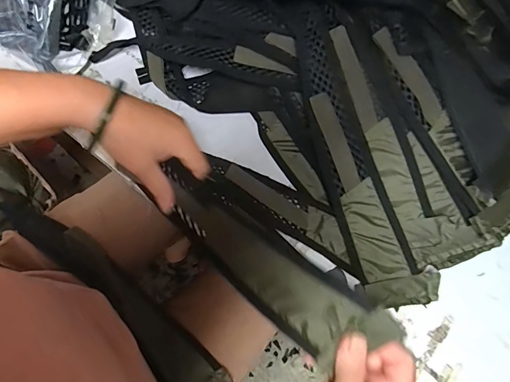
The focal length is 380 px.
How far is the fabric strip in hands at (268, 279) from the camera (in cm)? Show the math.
Edge pixels: (165, 161), (403, 341)
Physical size ≈ 26.7 cm
Size in the image = sqrt((403 - 165)^2 + (341 - 161)^2) = 298 px
Distance from the camera = focal length * physical size / size in the image = 380 * 26.7 / 298 = 34.0 cm
